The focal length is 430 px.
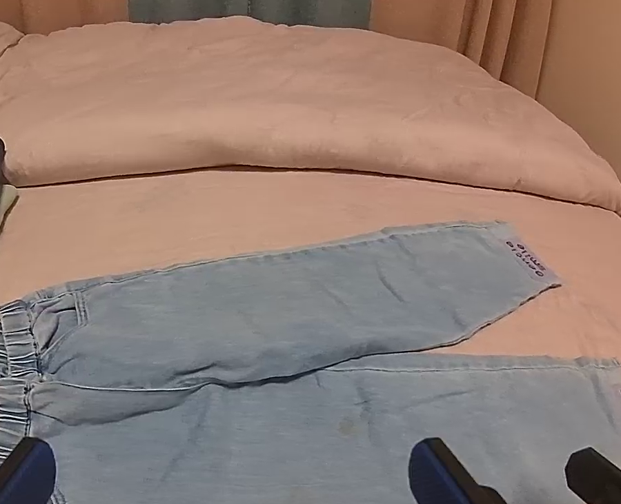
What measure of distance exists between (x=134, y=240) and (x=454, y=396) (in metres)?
0.336

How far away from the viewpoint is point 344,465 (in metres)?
0.256

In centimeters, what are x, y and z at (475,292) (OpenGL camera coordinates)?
(17.2, -3.6, -41.9)

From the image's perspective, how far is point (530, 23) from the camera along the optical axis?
1114 millimetres

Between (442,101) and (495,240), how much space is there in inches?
12.21

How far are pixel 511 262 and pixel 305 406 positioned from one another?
1.068 ft

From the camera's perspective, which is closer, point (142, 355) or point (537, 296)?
point (142, 355)

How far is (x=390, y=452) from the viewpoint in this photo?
26.9 cm

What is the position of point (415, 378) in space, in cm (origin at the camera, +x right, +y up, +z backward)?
(8.6, -9.6, -32.3)

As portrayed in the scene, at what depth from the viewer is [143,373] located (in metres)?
0.273

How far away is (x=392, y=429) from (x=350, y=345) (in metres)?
0.074

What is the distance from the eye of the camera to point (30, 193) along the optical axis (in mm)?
457

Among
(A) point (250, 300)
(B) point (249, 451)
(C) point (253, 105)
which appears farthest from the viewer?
(C) point (253, 105)

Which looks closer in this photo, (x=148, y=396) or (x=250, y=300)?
(x=148, y=396)

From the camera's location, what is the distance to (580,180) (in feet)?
2.103

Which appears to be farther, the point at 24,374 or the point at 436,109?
the point at 436,109

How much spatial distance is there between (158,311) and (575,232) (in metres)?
0.605

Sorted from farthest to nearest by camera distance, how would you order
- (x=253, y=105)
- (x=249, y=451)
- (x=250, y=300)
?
(x=253, y=105) > (x=250, y=300) > (x=249, y=451)

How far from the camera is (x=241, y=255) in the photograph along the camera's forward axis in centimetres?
40.3

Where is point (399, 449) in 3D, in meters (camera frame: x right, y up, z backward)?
(0.067, -0.134, -0.272)

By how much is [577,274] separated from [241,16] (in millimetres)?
916

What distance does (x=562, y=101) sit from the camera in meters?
1.213

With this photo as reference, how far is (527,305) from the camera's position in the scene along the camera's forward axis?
1.390ft
